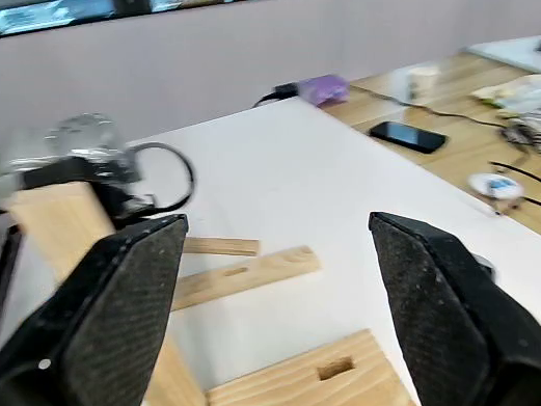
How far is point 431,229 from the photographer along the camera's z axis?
0.076 meters

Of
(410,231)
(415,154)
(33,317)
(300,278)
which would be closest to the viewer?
(33,317)

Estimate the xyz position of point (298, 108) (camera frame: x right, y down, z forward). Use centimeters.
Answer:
(8.1, -27.3, 91.9)

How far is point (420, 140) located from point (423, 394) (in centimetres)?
71.2

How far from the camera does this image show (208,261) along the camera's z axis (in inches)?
18.46

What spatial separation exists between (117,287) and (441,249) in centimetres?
6.7

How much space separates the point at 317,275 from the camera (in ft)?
1.385

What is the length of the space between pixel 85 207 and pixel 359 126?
73.2 centimetres

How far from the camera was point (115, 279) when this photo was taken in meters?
0.062

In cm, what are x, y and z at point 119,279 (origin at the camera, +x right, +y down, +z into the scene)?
(-3.0, 1.5, 6.3)

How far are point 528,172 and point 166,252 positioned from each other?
0.669m

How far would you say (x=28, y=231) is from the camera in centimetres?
17.0

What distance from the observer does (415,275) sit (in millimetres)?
70

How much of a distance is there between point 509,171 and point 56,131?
67.0 cm

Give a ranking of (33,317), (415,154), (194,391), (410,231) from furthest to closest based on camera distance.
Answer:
(415,154) > (194,391) > (410,231) > (33,317)

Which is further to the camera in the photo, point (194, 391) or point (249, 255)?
point (249, 255)

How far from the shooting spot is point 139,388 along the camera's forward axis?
0.070 m

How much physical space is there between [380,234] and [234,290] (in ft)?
1.147

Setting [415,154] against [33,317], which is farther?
[415,154]

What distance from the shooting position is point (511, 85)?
2.789 feet

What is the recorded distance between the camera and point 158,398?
0.805 ft

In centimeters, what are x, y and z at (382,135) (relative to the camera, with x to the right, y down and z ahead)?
(26.0, -15.6, 73.6)

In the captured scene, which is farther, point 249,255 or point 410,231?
point 249,255
